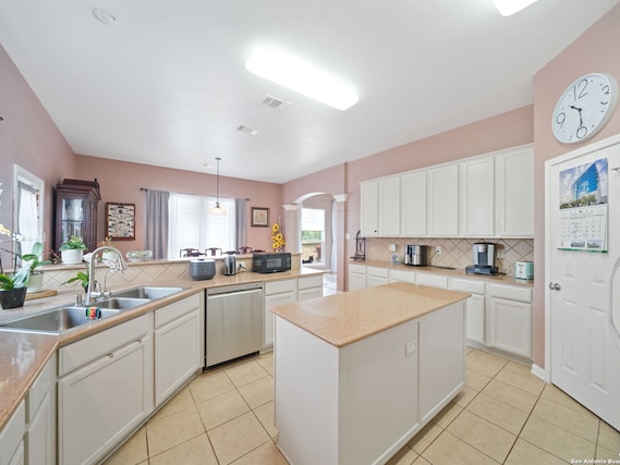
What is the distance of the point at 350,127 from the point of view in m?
3.34

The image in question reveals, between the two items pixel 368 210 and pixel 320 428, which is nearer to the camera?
pixel 320 428

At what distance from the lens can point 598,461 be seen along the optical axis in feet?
4.59

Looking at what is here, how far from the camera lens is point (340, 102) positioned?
2637 mm

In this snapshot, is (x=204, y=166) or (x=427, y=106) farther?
(x=204, y=166)

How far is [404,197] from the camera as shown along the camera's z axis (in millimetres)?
3728

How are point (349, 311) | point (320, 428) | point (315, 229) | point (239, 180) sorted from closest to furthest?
point (320, 428) → point (349, 311) → point (239, 180) → point (315, 229)

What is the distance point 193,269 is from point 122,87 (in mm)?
1923

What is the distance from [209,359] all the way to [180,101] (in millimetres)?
2705

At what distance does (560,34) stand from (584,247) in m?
1.60

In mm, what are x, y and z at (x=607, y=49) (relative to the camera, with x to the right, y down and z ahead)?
(2037, -1253, 1627)

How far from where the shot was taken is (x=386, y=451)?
4.49 feet

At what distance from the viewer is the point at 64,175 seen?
12.9ft

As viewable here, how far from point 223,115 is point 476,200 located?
10.6 feet

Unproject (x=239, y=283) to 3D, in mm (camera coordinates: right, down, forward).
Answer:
(-714, 518, 2520)

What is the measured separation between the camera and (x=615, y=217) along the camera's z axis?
1601 millimetres

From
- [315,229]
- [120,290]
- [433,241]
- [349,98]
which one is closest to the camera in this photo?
[120,290]

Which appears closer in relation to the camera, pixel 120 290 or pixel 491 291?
pixel 120 290

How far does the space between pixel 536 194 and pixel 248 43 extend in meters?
2.82

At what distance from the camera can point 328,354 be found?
1178mm

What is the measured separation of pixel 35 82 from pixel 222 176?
3741 mm

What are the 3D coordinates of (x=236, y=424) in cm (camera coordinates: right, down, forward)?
(-52, 138, 179)

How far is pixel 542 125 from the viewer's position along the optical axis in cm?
217
